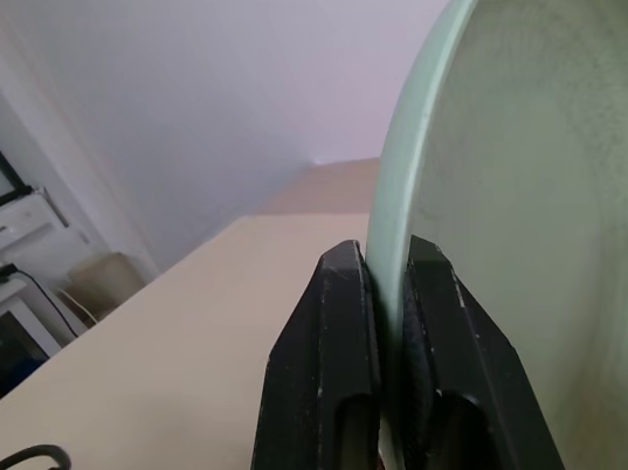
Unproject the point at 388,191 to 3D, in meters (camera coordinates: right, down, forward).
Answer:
(0.012, -0.007, 0.076)

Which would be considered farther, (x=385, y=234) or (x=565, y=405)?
(x=565, y=405)

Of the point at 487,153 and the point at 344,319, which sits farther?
the point at 487,153

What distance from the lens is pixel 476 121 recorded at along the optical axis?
0.390 feet

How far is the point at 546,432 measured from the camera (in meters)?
0.06

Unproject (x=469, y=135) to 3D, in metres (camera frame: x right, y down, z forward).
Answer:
(0.040, -0.026, 0.117)

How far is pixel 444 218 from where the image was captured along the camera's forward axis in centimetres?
11.0

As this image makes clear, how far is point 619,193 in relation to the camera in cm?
17.9

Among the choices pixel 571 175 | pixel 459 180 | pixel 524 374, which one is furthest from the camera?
pixel 571 175

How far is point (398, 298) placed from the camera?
0.07m

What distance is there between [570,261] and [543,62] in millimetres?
72

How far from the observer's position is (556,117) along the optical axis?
0.490ft

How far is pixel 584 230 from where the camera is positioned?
0.17 metres

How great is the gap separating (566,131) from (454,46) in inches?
3.98

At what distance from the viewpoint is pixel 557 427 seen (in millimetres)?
157

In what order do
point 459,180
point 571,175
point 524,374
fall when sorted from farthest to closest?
1. point 571,175
2. point 459,180
3. point 524,374

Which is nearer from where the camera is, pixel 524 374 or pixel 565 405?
pixel 524 374

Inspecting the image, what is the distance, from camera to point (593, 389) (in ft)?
0.56

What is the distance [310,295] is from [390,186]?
0.02 metres

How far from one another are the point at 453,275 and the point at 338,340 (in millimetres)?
21

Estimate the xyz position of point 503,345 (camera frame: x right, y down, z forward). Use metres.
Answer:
(0.027, 0.016, 0.065)

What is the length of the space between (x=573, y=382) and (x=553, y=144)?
0.286 ft
